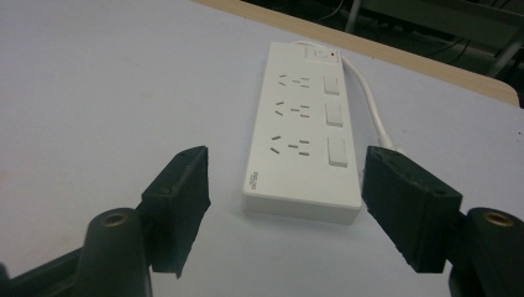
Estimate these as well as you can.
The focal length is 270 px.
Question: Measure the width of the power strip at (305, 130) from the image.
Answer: Around 3.3 inches.

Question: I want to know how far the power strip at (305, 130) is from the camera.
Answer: Around 9.1 inches.

